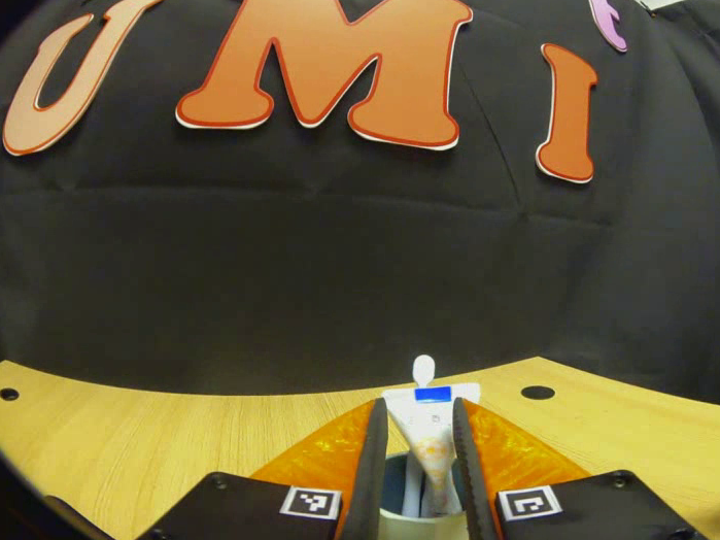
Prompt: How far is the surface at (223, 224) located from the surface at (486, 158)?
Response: 0.376m

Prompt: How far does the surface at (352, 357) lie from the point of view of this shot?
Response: 0.452m

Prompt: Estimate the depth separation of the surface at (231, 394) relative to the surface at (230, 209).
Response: 0.058m

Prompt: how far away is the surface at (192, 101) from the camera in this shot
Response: 0.308m

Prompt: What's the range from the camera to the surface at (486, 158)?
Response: 0.434m

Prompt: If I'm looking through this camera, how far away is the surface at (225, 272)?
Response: 0.375m

